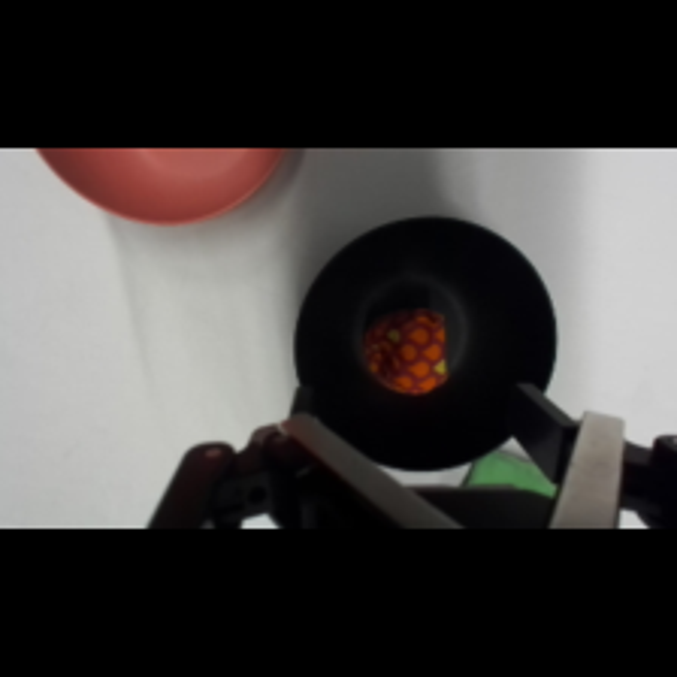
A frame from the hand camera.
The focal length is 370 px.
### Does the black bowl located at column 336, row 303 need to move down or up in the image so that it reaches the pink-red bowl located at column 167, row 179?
up

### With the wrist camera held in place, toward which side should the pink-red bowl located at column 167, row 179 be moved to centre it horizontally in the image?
right

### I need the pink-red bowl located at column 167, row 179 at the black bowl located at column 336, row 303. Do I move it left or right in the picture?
right

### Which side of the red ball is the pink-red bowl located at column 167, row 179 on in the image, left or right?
left

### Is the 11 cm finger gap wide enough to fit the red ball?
Yes

